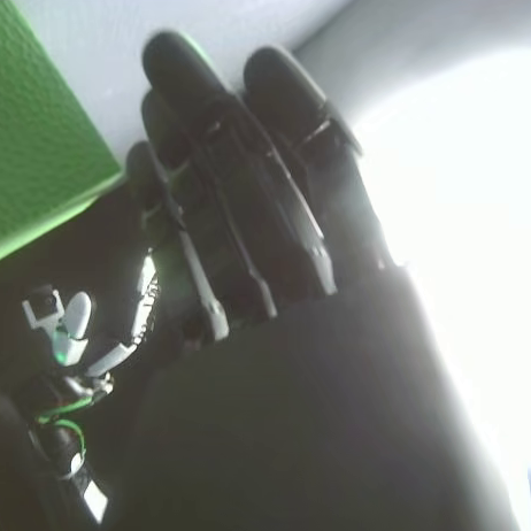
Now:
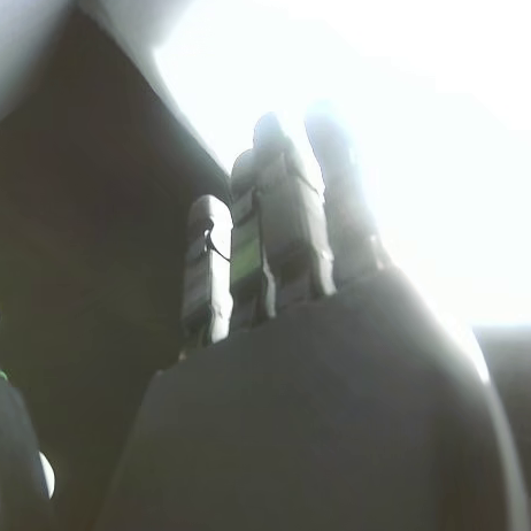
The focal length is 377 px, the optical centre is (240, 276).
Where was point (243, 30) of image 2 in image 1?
[440, 131]
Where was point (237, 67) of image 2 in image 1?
[421, 165]
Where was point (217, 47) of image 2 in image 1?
[404, 142]
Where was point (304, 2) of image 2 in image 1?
[525, 116]
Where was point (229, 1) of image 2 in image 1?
[433, 101]
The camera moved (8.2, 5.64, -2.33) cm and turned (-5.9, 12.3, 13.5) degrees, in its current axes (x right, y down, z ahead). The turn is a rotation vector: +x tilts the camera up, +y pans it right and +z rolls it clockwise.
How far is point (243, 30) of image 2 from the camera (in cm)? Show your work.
In image 1: (440, 131)
Lens distortion: small
With the camera's turn undone = (440, 131) rotated by (5.9, -12.3, -13.5) degrees = (312, 65)
Shift in x = 312 - 243 = 69 px
Pixels from centre = 312 - 240 = 72 px
Depth = (focal length * move right - pixels from centre * move ahead) / shift = (377 * 8.2 - 72 * (-2.33)) / 69 = (3091.4 - (-167.76)) / 69 = 3259.16 / 69 = 47.2 cm
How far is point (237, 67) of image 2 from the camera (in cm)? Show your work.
In image 1: (421, 165)
Lens distortion: small
With the camera's turn undone = (421, 165) rotated by (5.9, -12.3, -13.5) degrees = (302, 101)
Shift in x = 302 - 237 = 65 px
Pixels from centre = 302 - 240 = 62 px
Depth = (focal length * move right - pixels from centre * move ahead) / shift = (377 * 8.2 - 62 * (-2.33)) / 65 = (3091.4 - (-144.46)) / 65 = 3235.86 / 65 = 49.8 cm
